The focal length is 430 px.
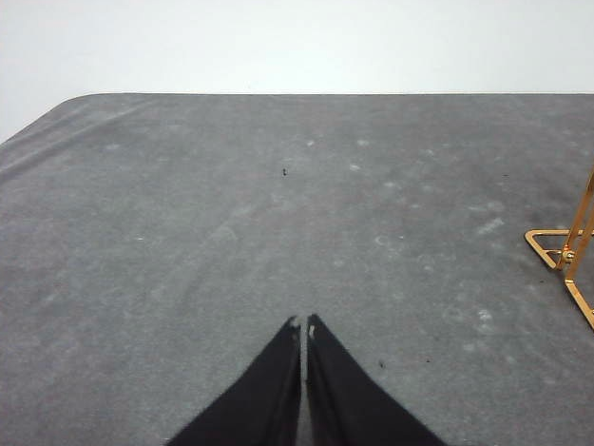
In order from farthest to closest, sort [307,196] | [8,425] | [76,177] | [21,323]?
1. [76,177]
2. [307,196]
3. [21,323]
4. [8,425]

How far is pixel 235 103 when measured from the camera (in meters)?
0.676

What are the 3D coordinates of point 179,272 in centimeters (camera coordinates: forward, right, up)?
(33.1, -9.0, -3.8)

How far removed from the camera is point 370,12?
65.1 cm

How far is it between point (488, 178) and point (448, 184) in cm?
4.9

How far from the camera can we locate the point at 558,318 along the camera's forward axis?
0.936 feet

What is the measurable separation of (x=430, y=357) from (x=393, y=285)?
0.215ft

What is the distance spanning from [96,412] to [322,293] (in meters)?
0.155

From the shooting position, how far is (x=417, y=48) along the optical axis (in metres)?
0.679

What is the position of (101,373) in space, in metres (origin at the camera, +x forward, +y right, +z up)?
(0.255, -0.114, -0.088)

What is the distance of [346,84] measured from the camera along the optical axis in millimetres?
710

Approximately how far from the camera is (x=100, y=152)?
0.521 m

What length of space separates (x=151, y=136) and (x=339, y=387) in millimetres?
538

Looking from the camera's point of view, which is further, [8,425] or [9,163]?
[9,163]

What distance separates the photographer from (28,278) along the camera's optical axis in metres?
0.328

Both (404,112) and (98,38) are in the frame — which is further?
(98,38)

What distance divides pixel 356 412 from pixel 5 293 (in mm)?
327

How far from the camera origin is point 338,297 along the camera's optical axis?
0.305 meters

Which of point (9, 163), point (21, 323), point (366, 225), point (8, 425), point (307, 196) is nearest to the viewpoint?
point (8, 425)

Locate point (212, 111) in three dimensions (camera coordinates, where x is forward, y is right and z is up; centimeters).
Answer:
(64.6, -12.6, 16.6)

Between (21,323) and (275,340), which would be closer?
(275,340)

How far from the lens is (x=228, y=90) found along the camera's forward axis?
28.24 inches

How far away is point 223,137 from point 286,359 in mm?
493
